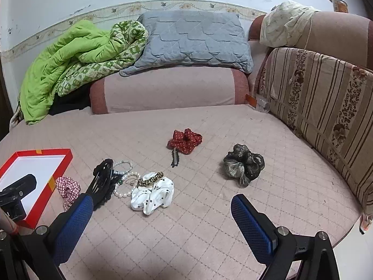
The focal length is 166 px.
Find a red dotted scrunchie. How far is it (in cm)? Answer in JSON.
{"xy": [186, 140], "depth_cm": 45.7}
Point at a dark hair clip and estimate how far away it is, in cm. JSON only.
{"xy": [174, 161], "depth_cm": 41.6}
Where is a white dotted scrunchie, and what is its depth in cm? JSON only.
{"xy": [153, 198], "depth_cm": 26.8}
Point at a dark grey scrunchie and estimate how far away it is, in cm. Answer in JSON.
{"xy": [244, 164], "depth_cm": 33.3}
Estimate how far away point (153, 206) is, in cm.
26.9
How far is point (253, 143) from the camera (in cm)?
46.0
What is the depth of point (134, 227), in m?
0.26
